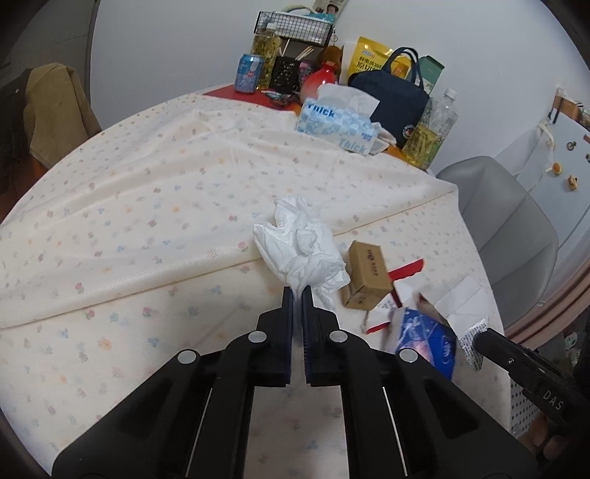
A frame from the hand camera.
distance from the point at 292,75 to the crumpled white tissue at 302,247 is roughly 28.8 in
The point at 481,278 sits 10.4 in from the camera.
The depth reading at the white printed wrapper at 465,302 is 5.9 in.
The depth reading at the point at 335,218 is 8.6 in.
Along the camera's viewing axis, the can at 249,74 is 18.8 in out.
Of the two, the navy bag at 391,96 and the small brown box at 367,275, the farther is the navy bag.
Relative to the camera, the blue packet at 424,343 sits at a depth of 5.5 in.
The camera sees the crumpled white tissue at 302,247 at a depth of 5.1 in.
